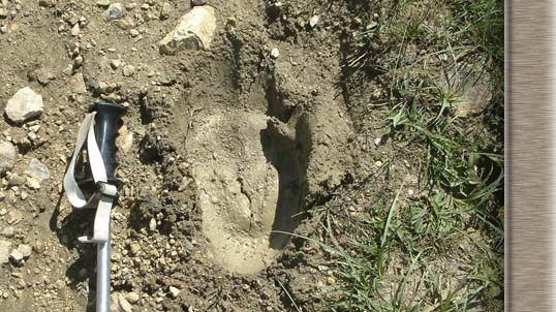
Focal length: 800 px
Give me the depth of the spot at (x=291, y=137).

125.4 cm

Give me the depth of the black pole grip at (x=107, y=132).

122.0 cm

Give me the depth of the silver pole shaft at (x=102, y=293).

119.2 cm

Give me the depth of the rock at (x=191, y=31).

123.4 cm

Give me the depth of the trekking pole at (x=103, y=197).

120.4 cm

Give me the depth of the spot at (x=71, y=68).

124.1 cm

